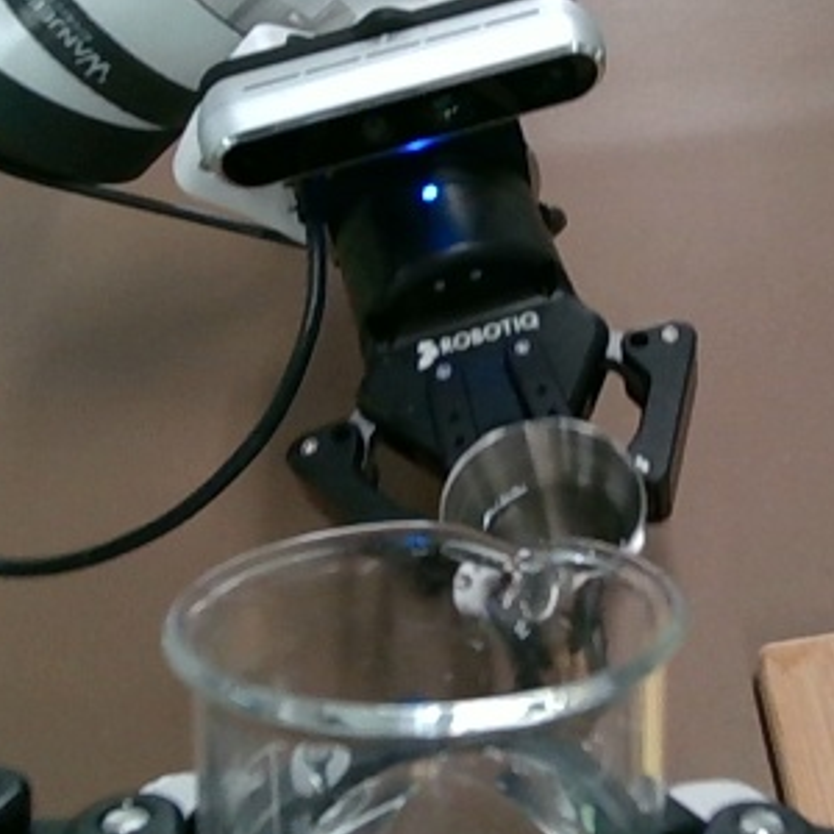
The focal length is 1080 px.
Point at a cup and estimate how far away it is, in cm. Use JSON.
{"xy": [487, 815], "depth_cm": 10.4}
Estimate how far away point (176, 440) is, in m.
0.48
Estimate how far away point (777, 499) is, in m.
0.42
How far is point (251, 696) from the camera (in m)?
0.11
